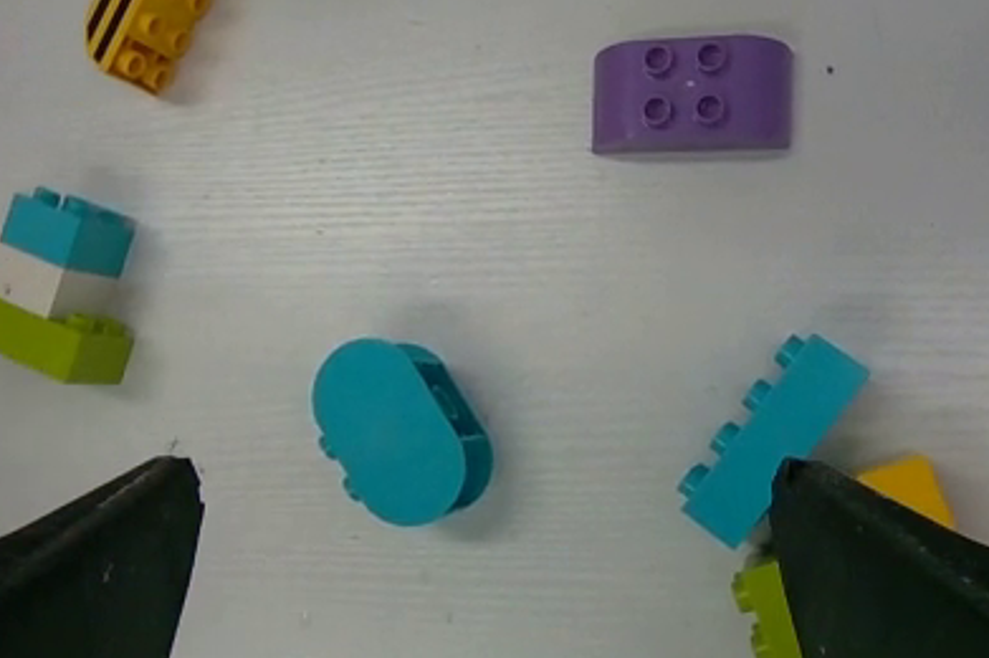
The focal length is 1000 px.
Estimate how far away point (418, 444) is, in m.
0.310
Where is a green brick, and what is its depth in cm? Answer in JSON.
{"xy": [74, 350], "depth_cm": 34.9}
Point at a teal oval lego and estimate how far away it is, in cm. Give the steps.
Pixel: (405, 439)
Opposite edges: (346, 342), (446, 513)
Size in pixels = sqrt((446 - 346)^2 + (513 - 342)^2) = 198 px
Physical size: about 6.2 cm
Depth = focal length * physical size / size in pixels = 1000 * 6.2 / 198 = 31.3 cm
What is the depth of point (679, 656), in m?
0.313
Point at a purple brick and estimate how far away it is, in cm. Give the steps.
Pixel: (681, 92)
Opposite edges: (595, 94), (790, 94)
Size in pixels = 790 - 595 = 195 px
Physical size: about 6.0 cm
Depth = focal length * physical size / size in pixels = 1000 * 6.0 / 195 = 30.8 cm
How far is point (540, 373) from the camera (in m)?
0.331
